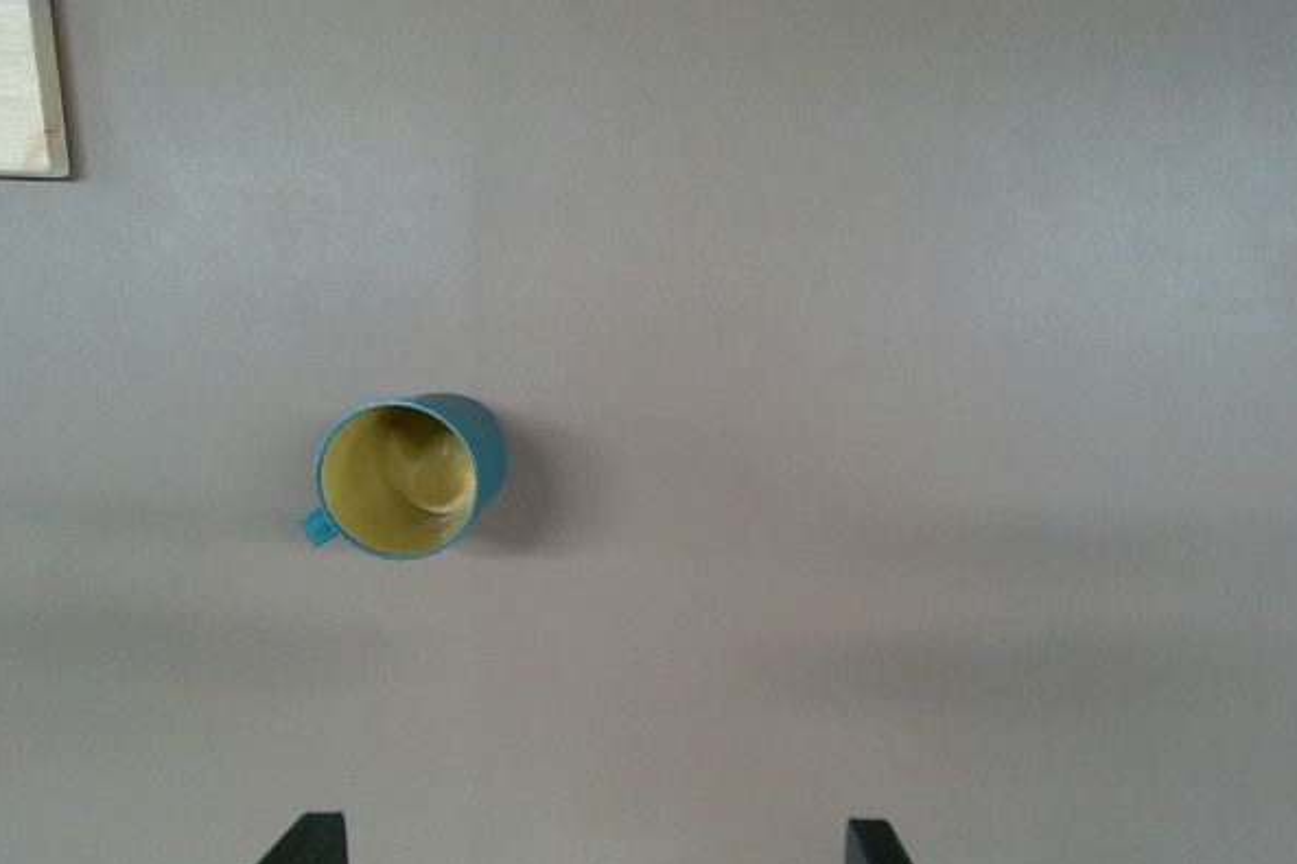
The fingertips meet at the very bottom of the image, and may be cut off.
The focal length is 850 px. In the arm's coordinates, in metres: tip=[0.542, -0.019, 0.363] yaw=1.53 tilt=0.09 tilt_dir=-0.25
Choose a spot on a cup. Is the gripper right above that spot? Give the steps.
Cup: pixel (410, 469)
Spot straight below the gripper: (648, 506)
Gap right in the image: about -0.143 m
Gap up in the image: about 0.026 m
Image right, in the arm's axes = (cos(yaw), sin(yaw)) = (cos(1.53), sin(1.53)) = (0.041, 0.999)
Image up, in the arm's axes = (-sin(yaw), cos(yaw)) = (-0.999, 0.041)
Move = gap right * image right + gap up * image up = -0.143 * (0.041, 0.999) + 0.026 * (-0.999, 0.041) = (-0.032, -0.142) m
Target = tip + move = (0.542, -0.019) + (-0.032, -0.142) = (0.510, -0.161) m
Length of the move = sqrt((-0.032)^2 + (-0.142)^2) = 0.146 m
Lined up (within 0.02 m)? 0.146 >= 0.02, so no
